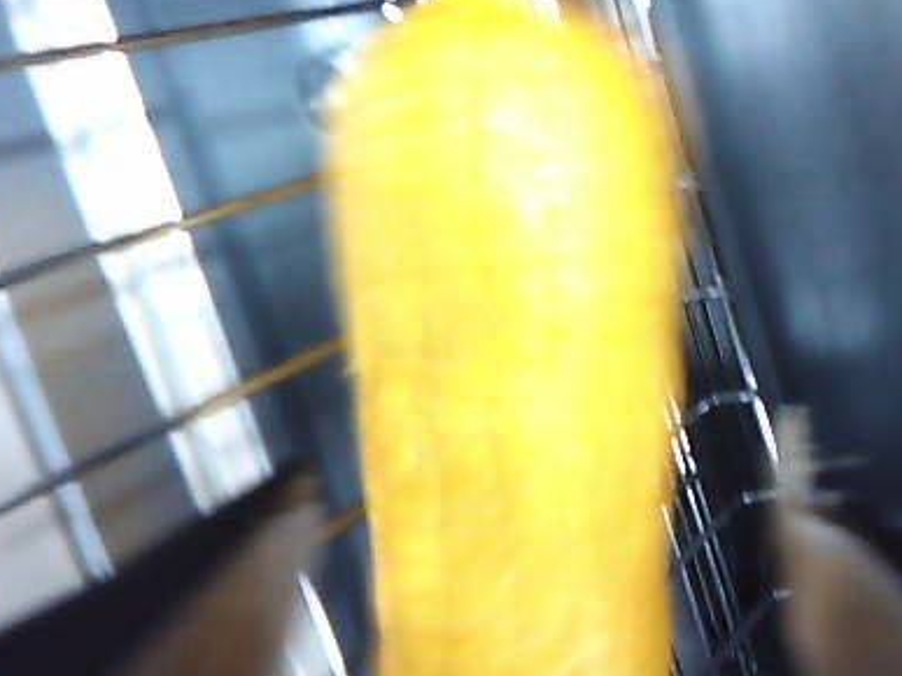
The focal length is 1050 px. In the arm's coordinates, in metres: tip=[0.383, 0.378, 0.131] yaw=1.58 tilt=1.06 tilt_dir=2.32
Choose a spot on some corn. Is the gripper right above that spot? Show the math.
Corn: pixel (513, 427)
Spot straight below the gripper: (551, 483)
Error right in the image ≈ -0.008 m
Error up in the image ≈ 0.006 m
Image right, in the arm's axes = (cos(yaw), sin(yaw)) = (cos(1.58), sin(1.58)) = (-0.009, 1.000)
Image up, in the arm's axes = (-sin(yaw), cos(yaw)) = (-1.000, -0.009)
Move = error right × image right + error up × image up = -0.008 × (-0.009, 1.000) + 0.006 × (-1.000, -0.009) = (-0.006, -0.008) m
Target = tip + move = (0.383, 0.378) + (-0.006, -0.008) = (0.377, 0.370) m
Distance to move = √((-0.006)² + (-0.008)²) = 0.010 m
Lined up (within 0.02 m)? 0.010 < 0.02, so yes
